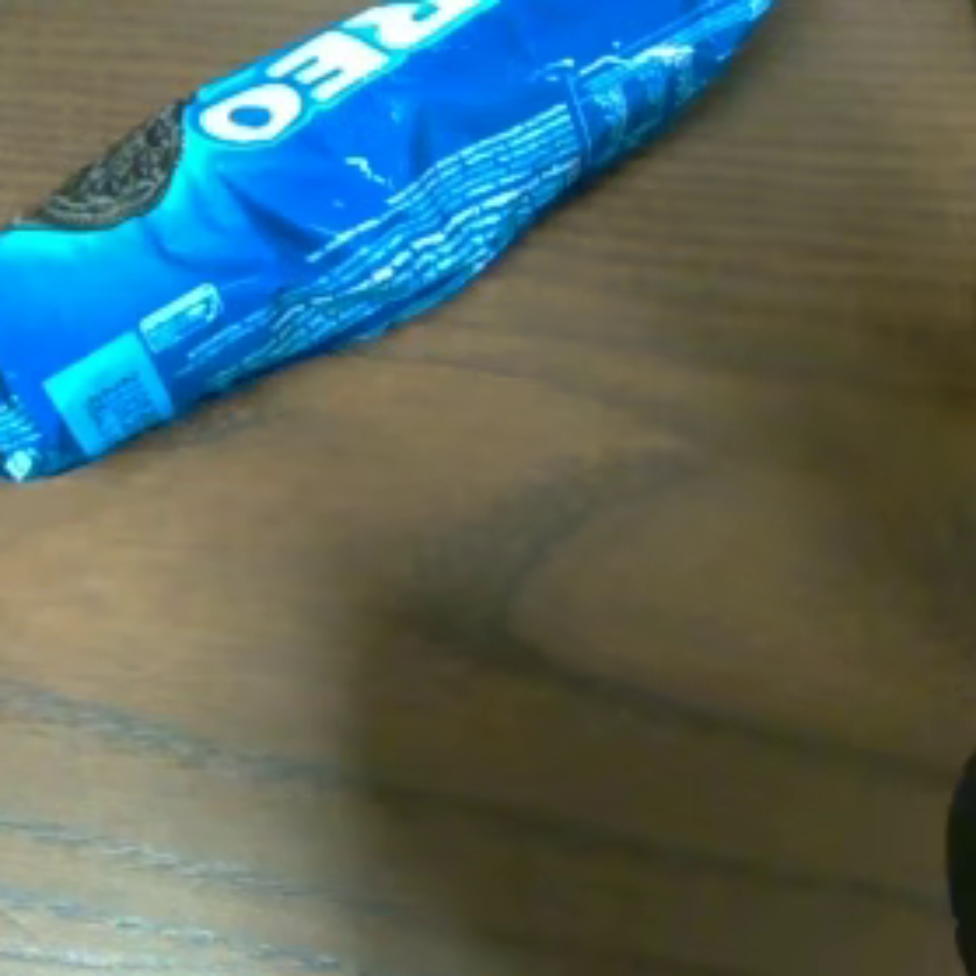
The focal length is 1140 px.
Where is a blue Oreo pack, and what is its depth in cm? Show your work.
Pixel: (299, 211)
Endpoints: (301, 40), (428, 305)
Span in the image = √((428 - 301)² + (305 - 40)²) = 294 px
True span ≈ 5.2 cm
Depth = focal length × true span / span in the image = 1140 × 5.2 / 294 = 20.2 cm
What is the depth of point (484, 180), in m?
0.203
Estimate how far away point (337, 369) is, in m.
0.219
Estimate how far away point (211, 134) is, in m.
0.195
